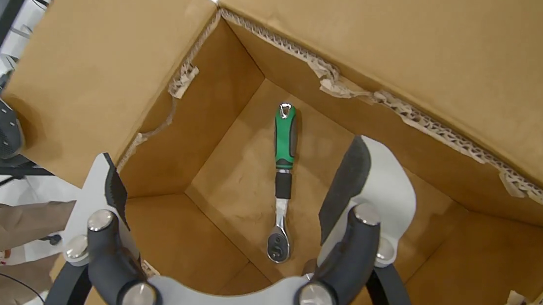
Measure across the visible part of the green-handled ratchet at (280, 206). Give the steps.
Real span ~ 19.9 cm
Opposite edges: (277, 263), (287, 103)
Span in the image = sqrt((287 - 277)**2 + (263 - 103)**2) = 160 px
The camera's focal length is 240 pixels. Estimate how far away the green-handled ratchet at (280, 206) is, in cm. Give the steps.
Depth = focal length * real span / span in the image = 240 * 19.9 / 160 = 29.9 cm
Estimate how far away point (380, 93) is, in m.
0.160
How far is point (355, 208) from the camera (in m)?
0.077
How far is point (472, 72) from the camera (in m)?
0.126
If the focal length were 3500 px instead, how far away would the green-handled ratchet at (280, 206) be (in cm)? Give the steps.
Depth = focal length * real span / span in the image = 3500 * 19.9 / 160 = 435.3 cm
